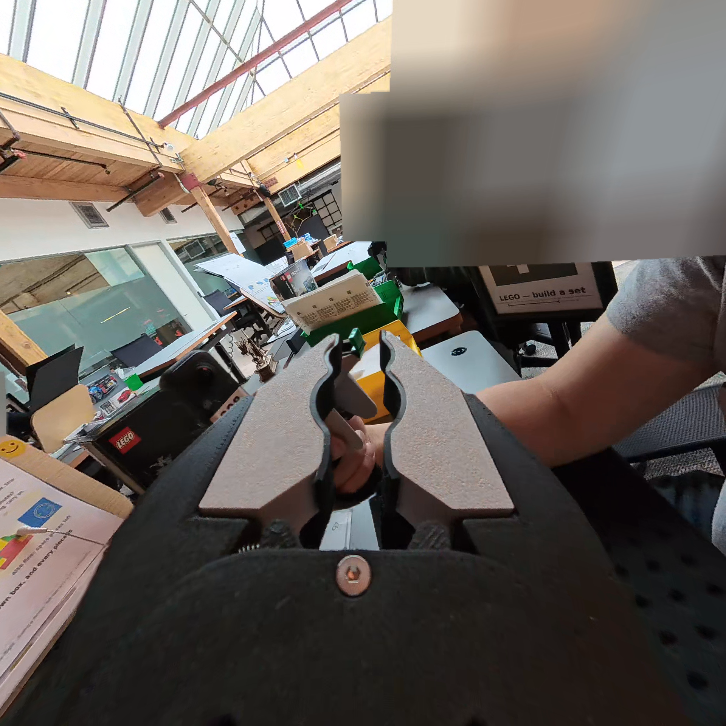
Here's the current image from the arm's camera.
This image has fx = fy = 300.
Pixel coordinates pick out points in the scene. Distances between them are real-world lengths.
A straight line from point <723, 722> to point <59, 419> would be 7.2 feet long.
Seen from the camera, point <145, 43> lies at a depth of 14.1 feet.
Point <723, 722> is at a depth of 0.6 feet.
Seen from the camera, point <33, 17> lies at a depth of 10.5 feet.
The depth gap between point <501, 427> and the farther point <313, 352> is 0.1 feet.
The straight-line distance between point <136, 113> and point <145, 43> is 3.4 feet.
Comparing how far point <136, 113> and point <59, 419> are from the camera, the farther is point <136, 113>.
